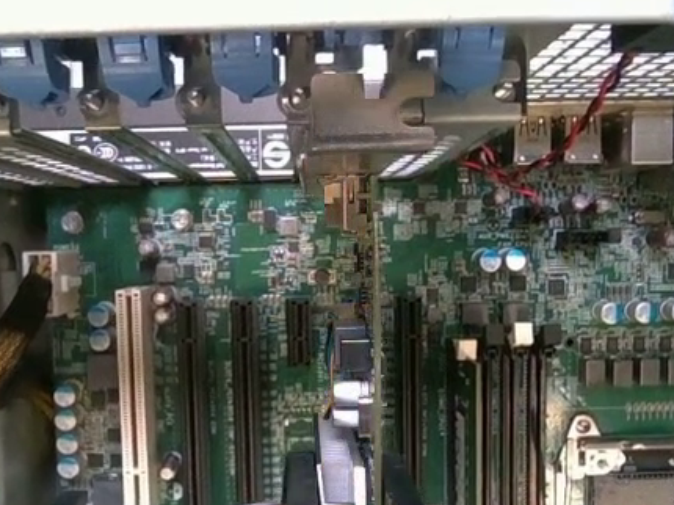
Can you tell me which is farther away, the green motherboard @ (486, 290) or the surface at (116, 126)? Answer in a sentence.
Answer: The green motherboard @ (486, 290) is more distant.
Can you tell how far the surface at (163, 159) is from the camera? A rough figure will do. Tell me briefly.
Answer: 17 centimetres.
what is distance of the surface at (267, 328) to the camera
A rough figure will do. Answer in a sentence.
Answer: It's 23 centimetres away.
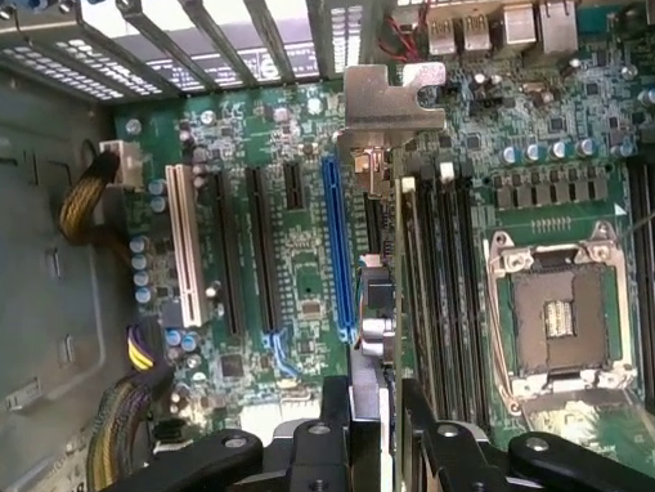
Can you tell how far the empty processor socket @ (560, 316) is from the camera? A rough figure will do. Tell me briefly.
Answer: 27 centimetres.
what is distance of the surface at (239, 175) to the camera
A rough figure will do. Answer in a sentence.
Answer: It's 28 centimetres away.
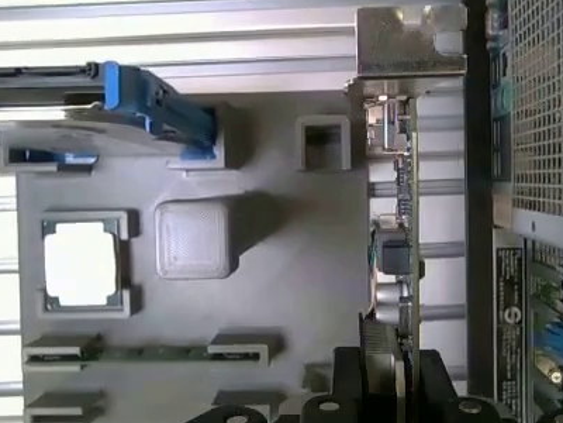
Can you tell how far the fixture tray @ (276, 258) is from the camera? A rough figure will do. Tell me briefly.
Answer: 35 centimetres.
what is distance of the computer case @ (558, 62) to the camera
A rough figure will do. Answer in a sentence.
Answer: It's 21 centimetres away.
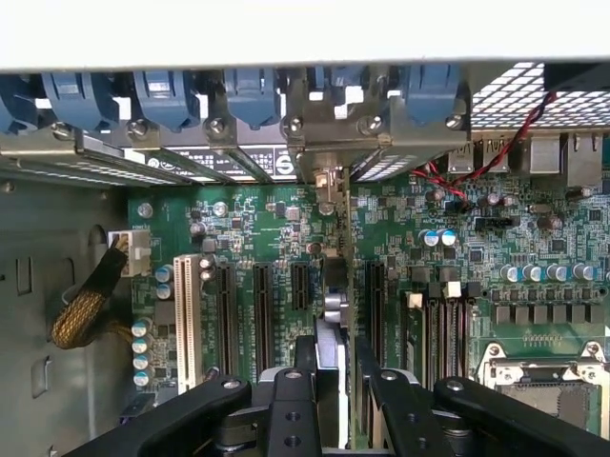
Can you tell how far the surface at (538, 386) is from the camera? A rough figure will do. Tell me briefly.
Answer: 21 centimetres.
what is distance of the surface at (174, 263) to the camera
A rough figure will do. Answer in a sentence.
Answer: It's 20 centimetres away.
